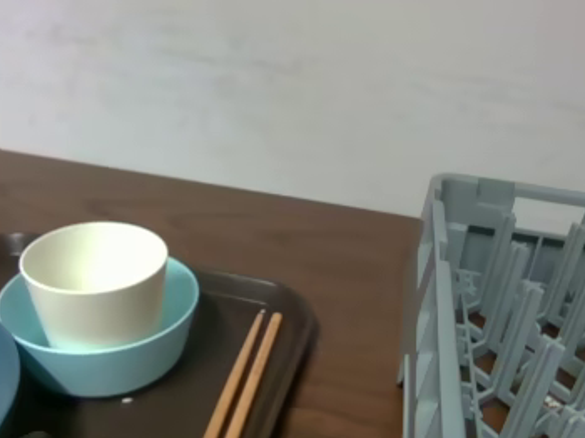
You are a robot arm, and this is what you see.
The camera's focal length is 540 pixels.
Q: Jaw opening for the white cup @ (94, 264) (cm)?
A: 6.8 centimetres
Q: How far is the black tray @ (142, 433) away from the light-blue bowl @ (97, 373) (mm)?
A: 43 millimetres
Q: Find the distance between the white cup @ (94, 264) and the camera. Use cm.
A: 33.3 centimetres
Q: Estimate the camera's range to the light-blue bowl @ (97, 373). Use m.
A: 0.309 metres
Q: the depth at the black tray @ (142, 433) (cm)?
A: 30.5 centimetres
